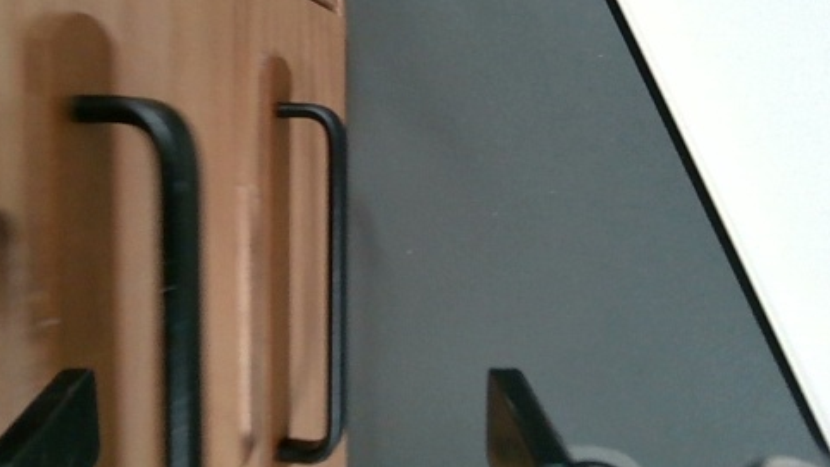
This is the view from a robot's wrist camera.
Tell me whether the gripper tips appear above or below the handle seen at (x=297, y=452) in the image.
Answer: Above.
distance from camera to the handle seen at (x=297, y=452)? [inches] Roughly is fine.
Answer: 12 inches.
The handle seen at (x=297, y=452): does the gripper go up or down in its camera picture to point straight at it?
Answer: Down.
